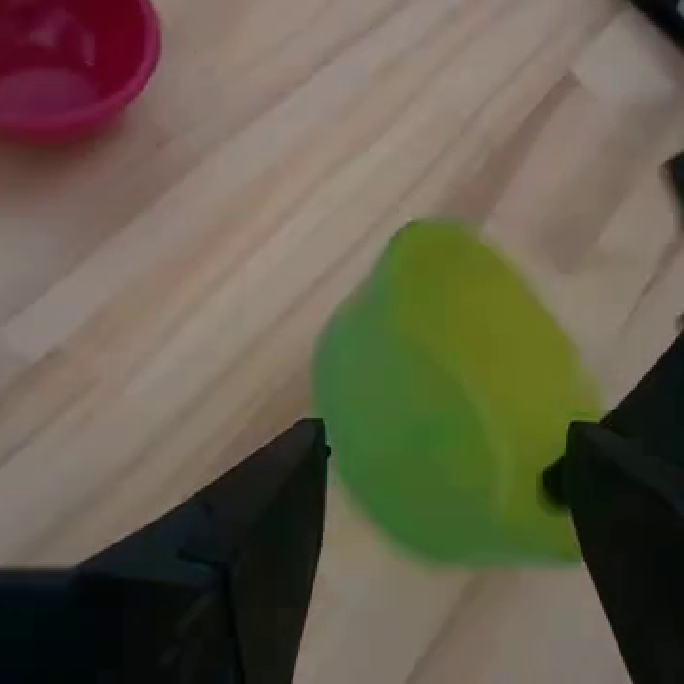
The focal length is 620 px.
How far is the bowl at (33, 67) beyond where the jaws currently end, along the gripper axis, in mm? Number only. 246
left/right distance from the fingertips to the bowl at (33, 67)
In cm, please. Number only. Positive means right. -20.1
